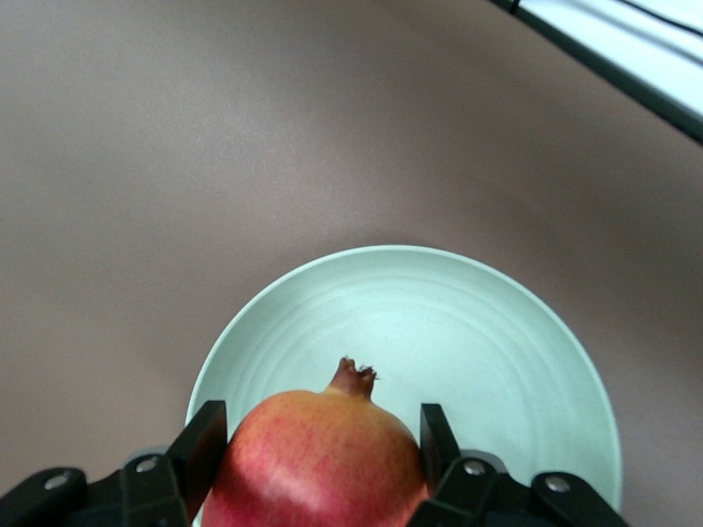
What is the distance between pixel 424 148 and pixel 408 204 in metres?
0.034

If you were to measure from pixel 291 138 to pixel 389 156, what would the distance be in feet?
0.191

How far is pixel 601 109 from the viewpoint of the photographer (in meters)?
0.237

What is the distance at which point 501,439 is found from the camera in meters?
0.235

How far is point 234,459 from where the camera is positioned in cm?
13.0

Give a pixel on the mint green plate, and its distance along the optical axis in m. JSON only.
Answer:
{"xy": [483, 331], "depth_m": 0.236}

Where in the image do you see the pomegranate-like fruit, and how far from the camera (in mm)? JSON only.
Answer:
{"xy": [320, 467], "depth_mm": 122}

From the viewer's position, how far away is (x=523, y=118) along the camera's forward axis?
0.240m

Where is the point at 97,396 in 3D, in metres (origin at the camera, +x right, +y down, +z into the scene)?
(-0.155, 0.080, 0.255)

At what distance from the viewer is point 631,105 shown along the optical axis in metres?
0.235

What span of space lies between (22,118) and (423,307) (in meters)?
0.273

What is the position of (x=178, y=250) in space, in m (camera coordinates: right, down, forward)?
(-0.105, -0.009, 0.253)

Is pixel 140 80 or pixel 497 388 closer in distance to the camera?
pixel 497 388

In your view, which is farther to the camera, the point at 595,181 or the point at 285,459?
the point at 595,181

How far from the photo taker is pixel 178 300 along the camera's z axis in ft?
0.827

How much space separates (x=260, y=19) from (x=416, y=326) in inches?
8.02

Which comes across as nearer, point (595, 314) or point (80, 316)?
point (595, 314)

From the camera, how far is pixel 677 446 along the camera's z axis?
23.0 cm

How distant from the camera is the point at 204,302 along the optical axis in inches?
9.88
